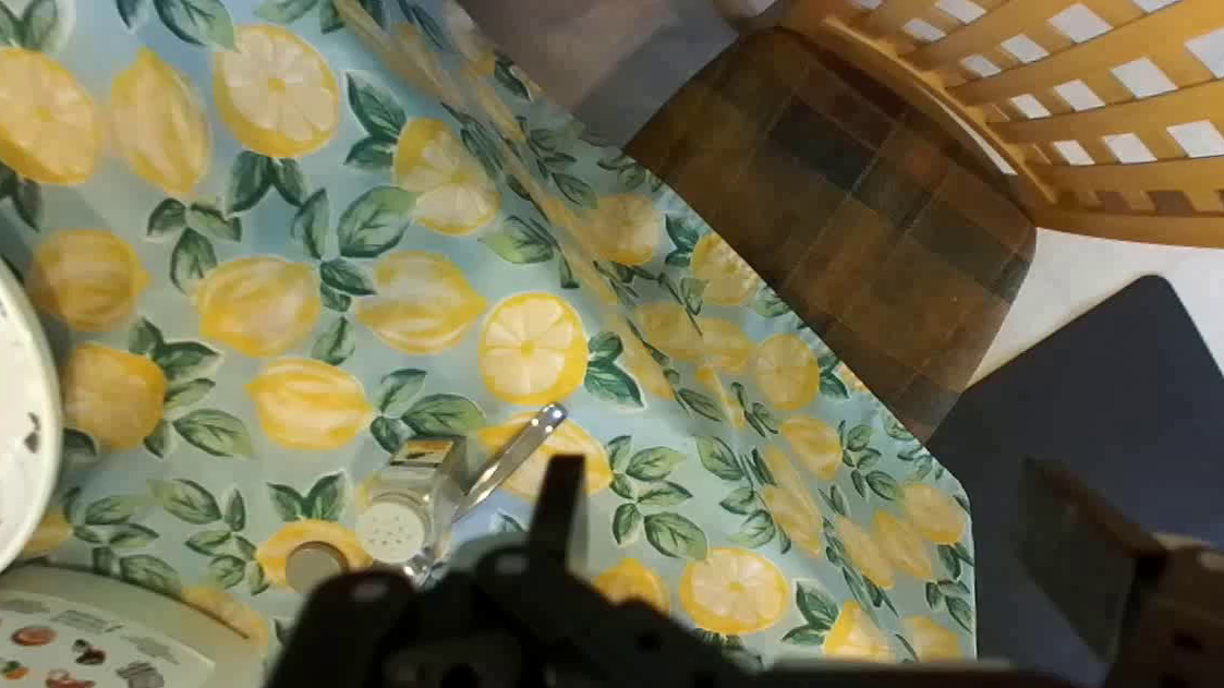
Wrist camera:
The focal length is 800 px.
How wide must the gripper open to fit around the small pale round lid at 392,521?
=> about 0.039 m
